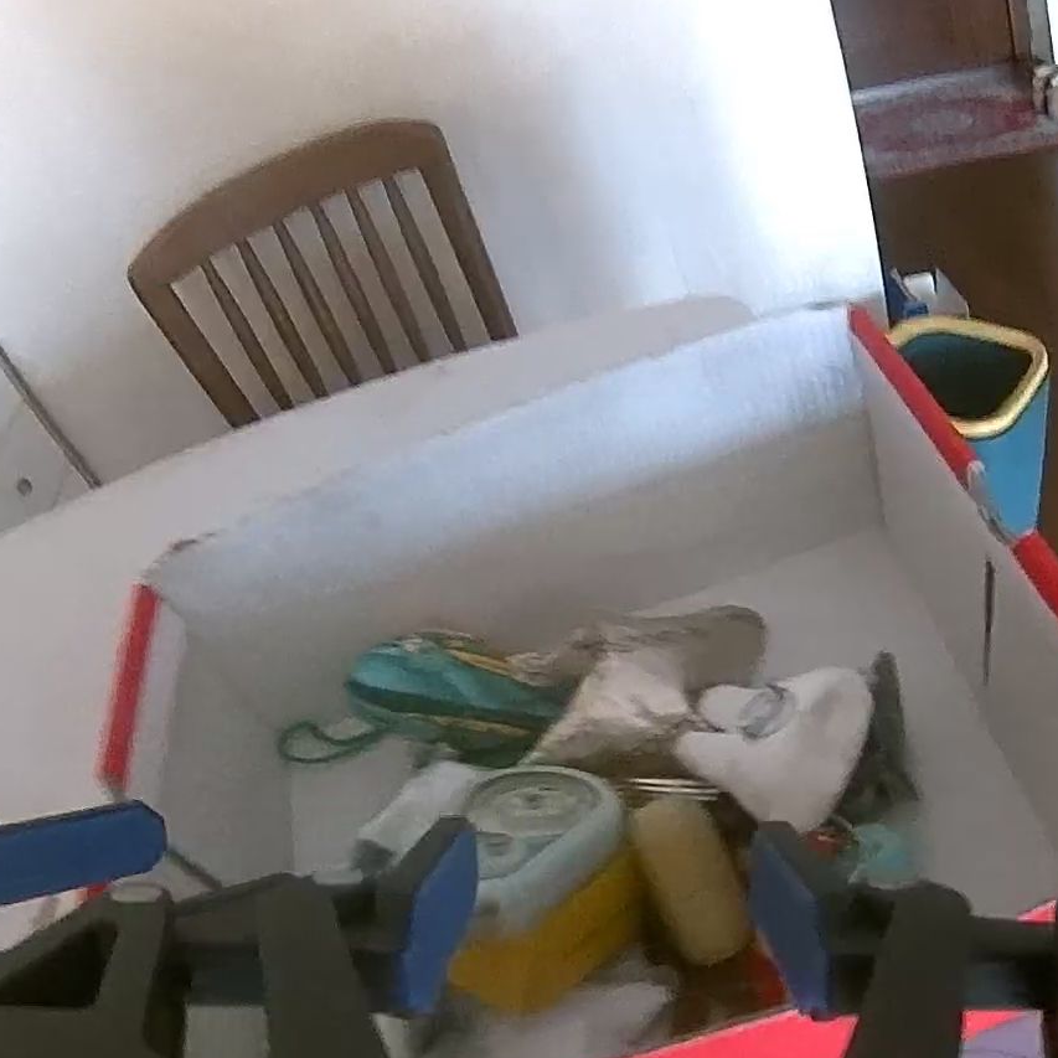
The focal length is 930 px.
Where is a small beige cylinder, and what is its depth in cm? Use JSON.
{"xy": [684, 856], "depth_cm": 25.6}
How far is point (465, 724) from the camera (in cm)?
31.3
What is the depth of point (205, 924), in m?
0.087
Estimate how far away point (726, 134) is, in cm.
109.3
